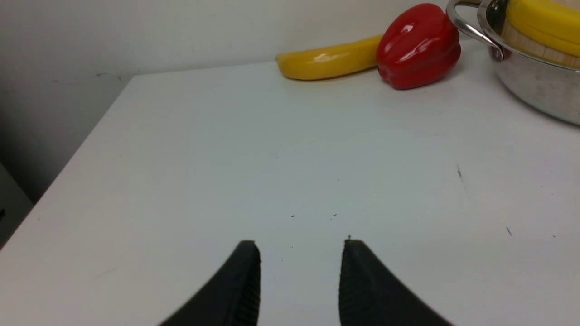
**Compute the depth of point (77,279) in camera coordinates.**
Approximately 31.1 cm.

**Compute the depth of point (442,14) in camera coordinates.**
Approximately 43.6 cm.

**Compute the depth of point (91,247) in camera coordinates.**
Approximately 33.5 cm.

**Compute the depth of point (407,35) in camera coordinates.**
Approximately 44.0 cm.

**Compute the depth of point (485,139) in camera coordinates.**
Approximately 37.5 cm.

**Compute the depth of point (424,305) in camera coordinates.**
Approximately 8.2 cm.

